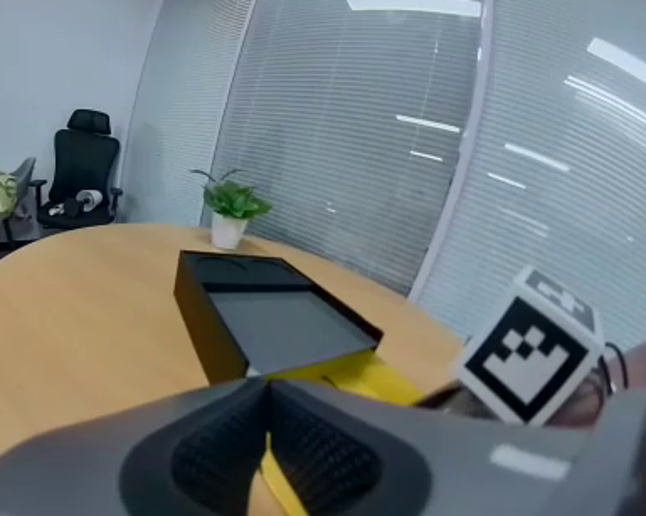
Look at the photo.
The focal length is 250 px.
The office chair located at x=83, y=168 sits 129.9 cm from the camera.
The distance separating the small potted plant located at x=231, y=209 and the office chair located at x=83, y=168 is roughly 174.3 cm.
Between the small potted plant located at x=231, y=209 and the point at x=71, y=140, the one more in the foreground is the small potted plant located at x=231, y=209.
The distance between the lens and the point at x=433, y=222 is 84.5 cm.
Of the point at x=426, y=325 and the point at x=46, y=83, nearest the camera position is the point at x=426, y=325.
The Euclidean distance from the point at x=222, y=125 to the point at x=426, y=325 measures 123.0 cm.
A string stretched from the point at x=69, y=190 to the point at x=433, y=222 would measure 228.0 cm.
